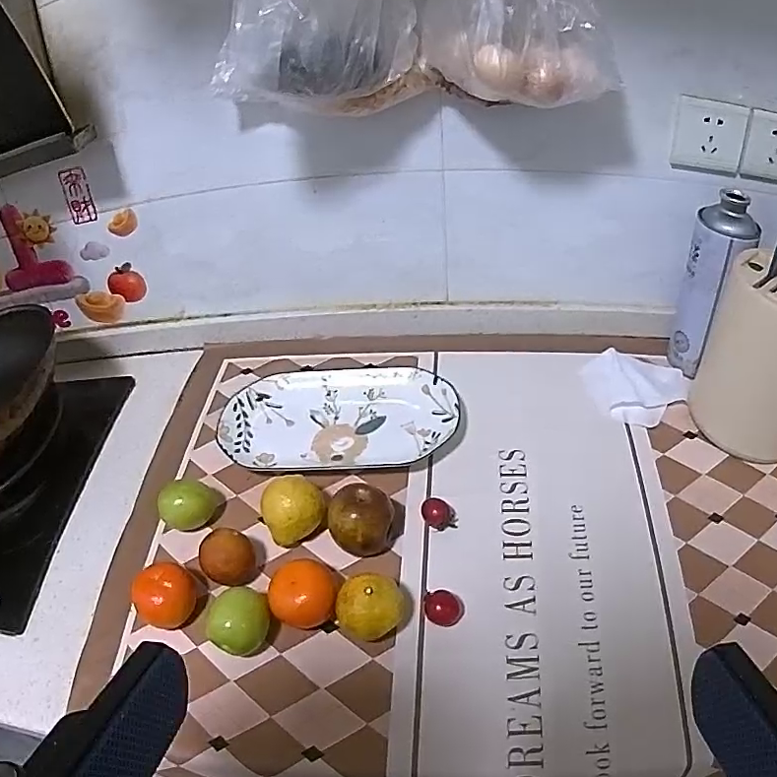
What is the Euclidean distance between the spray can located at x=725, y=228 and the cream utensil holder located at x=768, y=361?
161 millimeters

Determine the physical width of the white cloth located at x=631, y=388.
119 millimeters

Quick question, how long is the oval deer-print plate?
274 millimeters

